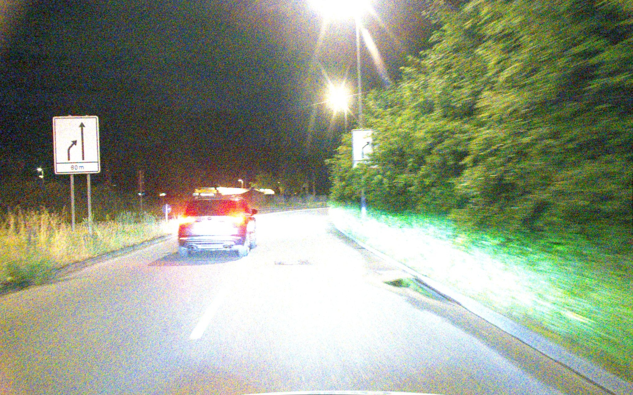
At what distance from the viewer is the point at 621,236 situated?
746 centimetres

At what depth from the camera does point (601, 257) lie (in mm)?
7661

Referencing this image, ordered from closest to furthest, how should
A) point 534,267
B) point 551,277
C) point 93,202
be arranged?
point 551,277
point 534,267
point 93,202

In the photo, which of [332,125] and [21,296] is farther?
[332,125]

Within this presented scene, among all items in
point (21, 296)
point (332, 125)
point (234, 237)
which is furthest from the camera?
point (332, 125)

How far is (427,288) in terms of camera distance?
9.31 meters

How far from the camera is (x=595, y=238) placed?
8.25 m

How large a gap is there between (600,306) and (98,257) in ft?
37.5

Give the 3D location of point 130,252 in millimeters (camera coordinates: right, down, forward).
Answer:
(-5628, 1624, 15649)

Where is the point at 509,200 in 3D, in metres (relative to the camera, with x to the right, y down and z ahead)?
(3.85, 0.12, 10.93)

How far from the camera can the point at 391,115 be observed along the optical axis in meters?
23.9

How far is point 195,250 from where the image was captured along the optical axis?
1290 centimetres

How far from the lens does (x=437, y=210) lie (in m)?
15.3

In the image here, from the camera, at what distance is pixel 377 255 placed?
1390cm

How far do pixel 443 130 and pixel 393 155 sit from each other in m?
5.44

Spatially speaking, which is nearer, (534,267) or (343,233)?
(534,267)

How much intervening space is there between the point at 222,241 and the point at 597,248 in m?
8.22

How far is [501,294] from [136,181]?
47.6 meters

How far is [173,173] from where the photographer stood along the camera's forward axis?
5300 centimetres

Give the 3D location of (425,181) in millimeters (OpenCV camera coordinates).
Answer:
(3107, -353, 15978)

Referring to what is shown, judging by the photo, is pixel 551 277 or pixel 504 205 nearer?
pixel 551 277

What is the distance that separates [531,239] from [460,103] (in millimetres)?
5078

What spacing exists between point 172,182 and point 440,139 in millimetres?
45163
